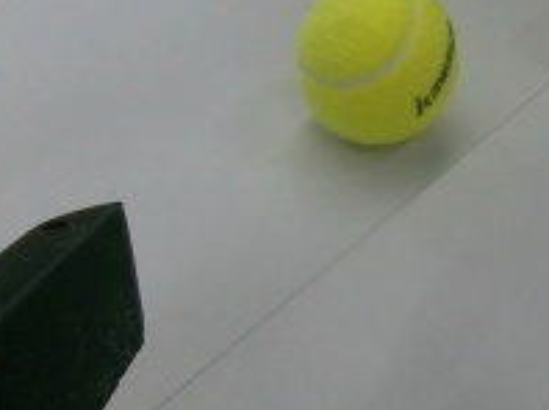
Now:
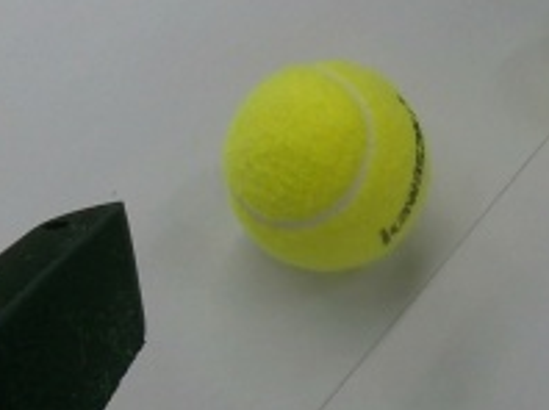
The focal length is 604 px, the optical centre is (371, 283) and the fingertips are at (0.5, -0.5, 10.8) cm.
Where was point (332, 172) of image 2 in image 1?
[384, 39]
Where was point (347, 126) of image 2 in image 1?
[399, 7]
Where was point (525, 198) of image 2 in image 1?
[535, 115]
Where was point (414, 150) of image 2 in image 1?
[447, 40]
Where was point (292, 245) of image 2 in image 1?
[347, 102]
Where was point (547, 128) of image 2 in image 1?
out of view
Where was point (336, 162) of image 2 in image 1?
[388, 31]
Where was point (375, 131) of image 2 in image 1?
[419, 15]
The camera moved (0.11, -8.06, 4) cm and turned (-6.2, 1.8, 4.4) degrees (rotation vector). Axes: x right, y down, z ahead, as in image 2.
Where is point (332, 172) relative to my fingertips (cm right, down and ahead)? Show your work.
Match in image 1: (384, 39)
Lens distortion: small
Without the rotation = (384, 39) rotated by (6.2, -1.8, -4.4) degrees = (343, -40)
Disparity in y = -40 - 172 = -212 px
Pixels from centre = -40 - 283 = -323 px
Depth = (focal length × move down - pixels from centre × move ahead) / disparity = (604 × (-8.06) - (-323) × 4) / (-212) = (-4868.24 - (-1292)) / (-212) = -3576.24 / (-212) = 16.9 cm
Right of the camera = (x - centre x) × depth / focal length = (332 - 371) × 16.9 / 604 = -1.1 cm
Down from the camera = (y - centre y) × depth / focal length = (172 - 283) × 16.9 / 604 = -3.1 cm
Offset = (right, down, depth) - fingertips = (-1.1, -3.1, 16.9) - (0.5, -0.5, 10.8) = (-1.6, -2.6, 6.1) cm
Between the fingers? no
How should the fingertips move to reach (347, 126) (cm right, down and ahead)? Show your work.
Match in image 1: (399, 7)
Lens distortion: small
Without the rotation = (399, 7) rotated by (6.2, -1.8, -4.4) degrees = (356, -77)
Disparity in y = -77 - 126 = -203 px
Pixels from centre = -77 - 283 = -360 px
Depth = (focal length × move down - pixels from centre × move ahead) / disparity = (604 × (-8.06) - (-360) × 4) / (-203) = (-4868.24 - (-1440)) / (-203) = -3428.24 / (-203) = 16.9 cm
Right of the camera = (x - centre x) × depth / focal length = (347 - 371) × 16.9 / 604 = -0.7 cm
Down from the camera = (y - centre y) × depth / focal length = (126 - 283) × 16.9 / 604 = -4.4 cm
Offset = (right, down, depth) - fingertips = (-0.7, -4.4, 16.9) - (0.5, -0.5, 10.8) = (-1.2, -3.9, 6.1) cm
Between the fingers? no
